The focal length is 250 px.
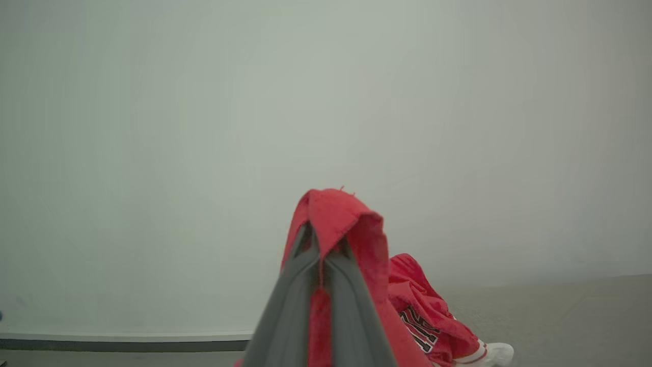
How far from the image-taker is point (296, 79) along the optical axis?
612 millimetres

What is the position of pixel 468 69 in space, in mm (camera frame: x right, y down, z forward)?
(365, -343, 621)

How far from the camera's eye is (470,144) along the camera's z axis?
2.189 ft

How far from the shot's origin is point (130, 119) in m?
0.612

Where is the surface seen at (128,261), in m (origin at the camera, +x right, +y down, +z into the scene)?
(-0.559, 0.163, 0.695)

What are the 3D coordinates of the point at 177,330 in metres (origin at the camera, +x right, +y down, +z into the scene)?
(-0.455, 0.389, 0.755)

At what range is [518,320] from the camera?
384mm

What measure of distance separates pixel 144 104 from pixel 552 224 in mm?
1188

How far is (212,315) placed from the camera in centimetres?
75.0

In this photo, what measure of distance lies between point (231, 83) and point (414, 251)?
2.205 ft

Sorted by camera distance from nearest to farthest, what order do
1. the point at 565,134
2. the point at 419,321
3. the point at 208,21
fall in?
the point at 419,321 → the point at 208,21 → the point at 565,134

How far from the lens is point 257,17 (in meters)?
0.576

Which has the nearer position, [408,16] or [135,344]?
[408,16]

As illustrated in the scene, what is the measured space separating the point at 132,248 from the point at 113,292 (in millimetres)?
161

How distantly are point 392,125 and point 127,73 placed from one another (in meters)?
0.669

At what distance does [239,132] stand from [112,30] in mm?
374

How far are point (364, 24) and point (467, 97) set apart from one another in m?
0.321

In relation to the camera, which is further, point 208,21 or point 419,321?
point 208,21

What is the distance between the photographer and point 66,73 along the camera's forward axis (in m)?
0.578

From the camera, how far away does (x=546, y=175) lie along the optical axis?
0.695 m

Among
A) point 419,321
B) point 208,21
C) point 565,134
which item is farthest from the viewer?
point 565,134

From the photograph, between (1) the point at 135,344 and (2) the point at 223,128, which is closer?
(2) the point at 223,128

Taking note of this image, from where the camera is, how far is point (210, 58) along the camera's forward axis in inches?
23.29
